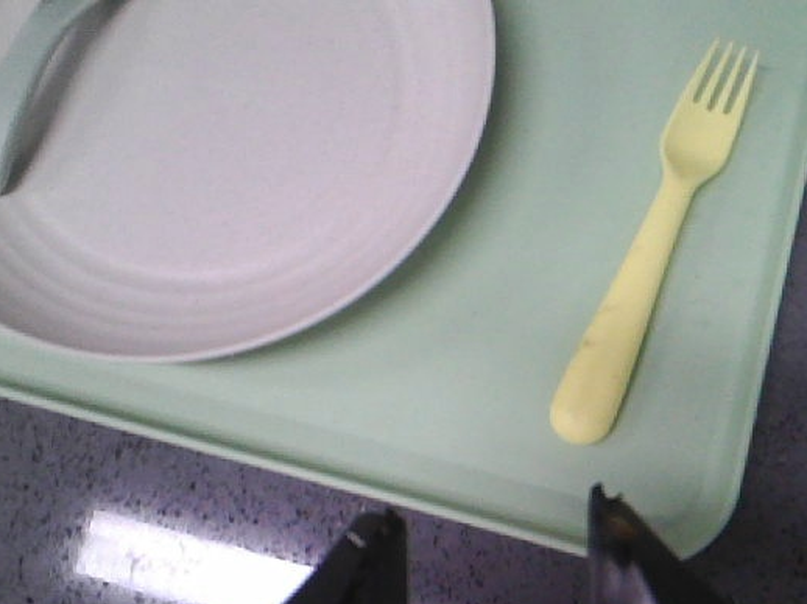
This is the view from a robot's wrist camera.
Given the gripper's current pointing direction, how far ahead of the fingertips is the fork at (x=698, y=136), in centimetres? Roughly 20.4 cm ahead of the tips.
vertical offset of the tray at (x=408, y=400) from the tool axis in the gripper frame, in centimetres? Move 4.1 cm down.
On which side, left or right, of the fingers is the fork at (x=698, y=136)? For the fork at (x=698, y=136), it's right.
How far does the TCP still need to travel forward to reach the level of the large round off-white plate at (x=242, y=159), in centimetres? Roughly 20.1 cm ahead of the tips.
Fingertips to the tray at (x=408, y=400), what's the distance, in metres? About 0.162 m straight-line.
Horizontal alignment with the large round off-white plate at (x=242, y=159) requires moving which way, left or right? I'd say left.
